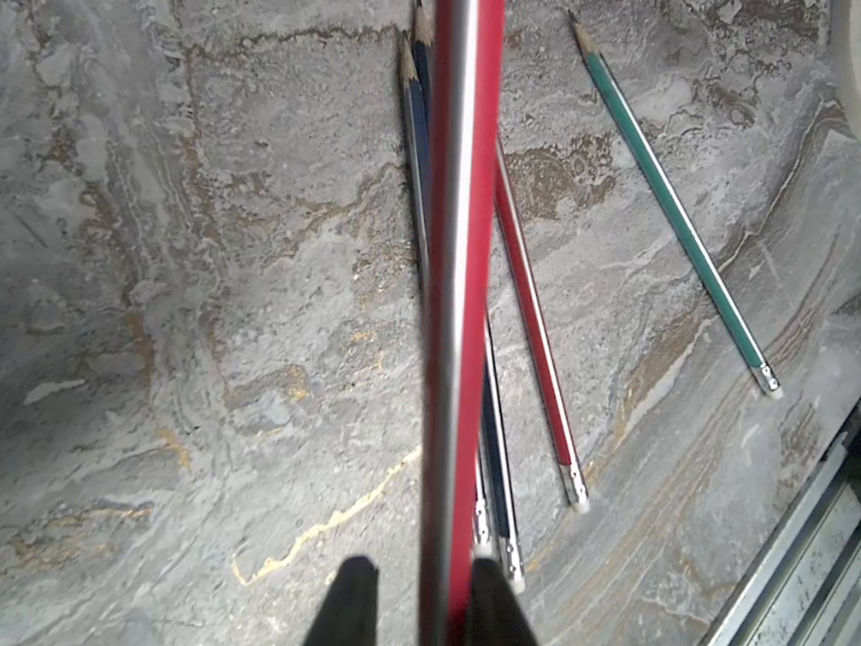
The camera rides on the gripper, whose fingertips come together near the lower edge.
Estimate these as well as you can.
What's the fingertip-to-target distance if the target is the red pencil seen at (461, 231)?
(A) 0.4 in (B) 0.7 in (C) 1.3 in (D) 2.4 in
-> D
